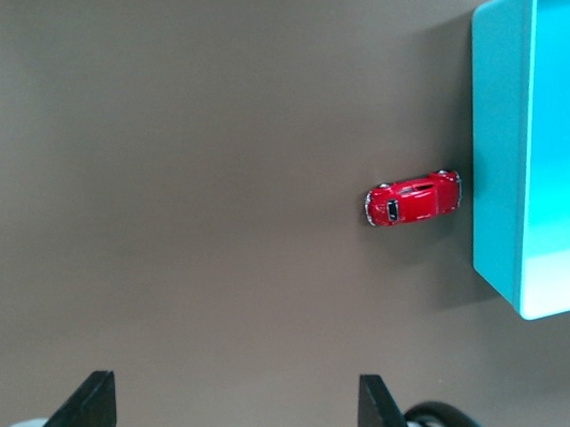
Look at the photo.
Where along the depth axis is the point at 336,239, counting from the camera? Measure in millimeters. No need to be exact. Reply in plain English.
485 mm.
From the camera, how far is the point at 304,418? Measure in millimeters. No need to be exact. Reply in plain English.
Approximately 556 mm.
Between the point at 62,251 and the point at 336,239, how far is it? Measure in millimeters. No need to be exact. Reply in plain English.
approx 304 mm
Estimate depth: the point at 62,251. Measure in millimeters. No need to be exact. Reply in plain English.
436 mm.
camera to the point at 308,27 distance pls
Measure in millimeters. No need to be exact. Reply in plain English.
413 mm, roughly.
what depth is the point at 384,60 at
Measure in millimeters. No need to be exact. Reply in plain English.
Estimated at 435 mm.
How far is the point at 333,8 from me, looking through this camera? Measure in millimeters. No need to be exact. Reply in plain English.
The depth is 412 mm.
